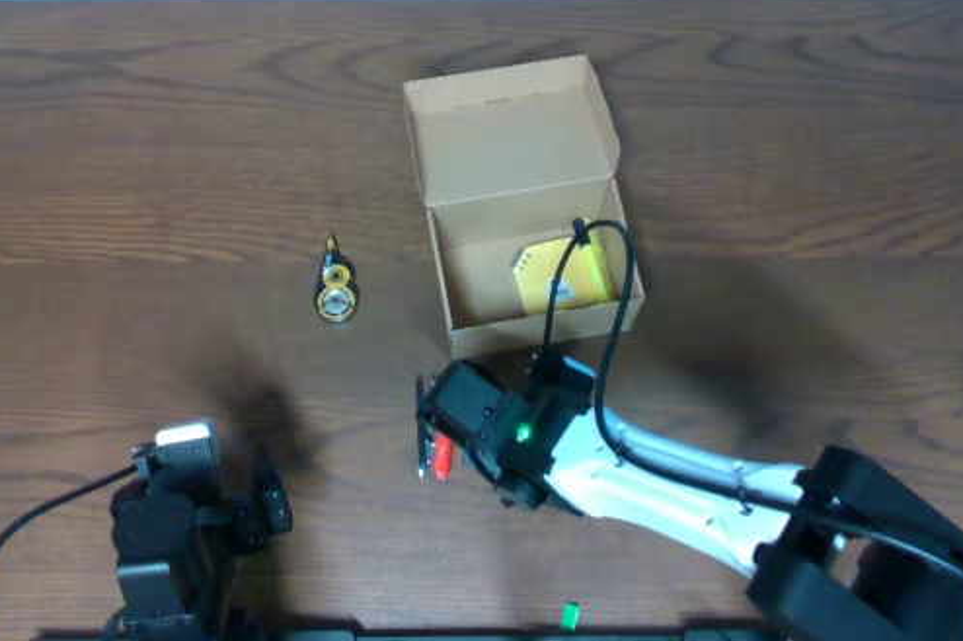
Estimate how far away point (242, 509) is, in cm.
72.7
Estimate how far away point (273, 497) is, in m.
0.752
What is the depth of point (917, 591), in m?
0.450
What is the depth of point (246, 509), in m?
0.728
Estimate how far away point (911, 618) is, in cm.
44.5
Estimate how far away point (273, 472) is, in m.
0.746
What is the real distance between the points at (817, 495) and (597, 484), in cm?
13.9
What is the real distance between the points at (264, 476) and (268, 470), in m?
0.007
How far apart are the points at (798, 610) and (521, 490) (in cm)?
23.0
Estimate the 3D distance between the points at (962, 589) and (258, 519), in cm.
51.5
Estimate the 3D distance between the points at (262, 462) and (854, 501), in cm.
49.1
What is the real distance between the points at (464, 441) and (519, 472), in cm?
9.5
